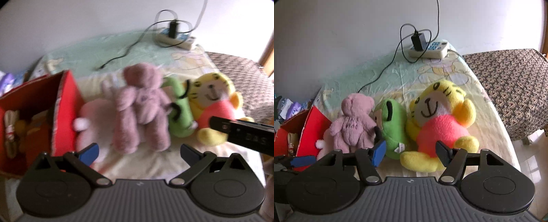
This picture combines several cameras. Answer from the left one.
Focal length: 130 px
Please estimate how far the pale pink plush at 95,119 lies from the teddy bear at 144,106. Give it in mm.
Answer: about 79 mm
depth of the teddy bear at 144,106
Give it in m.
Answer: about 0.178 m
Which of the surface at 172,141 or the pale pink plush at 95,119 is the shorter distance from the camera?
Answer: the pale pink plush at 95,119
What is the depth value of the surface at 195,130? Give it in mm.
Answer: about 254 mm
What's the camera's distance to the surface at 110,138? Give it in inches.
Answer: about 7.9 in
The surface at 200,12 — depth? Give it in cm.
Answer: about 47.9 cm
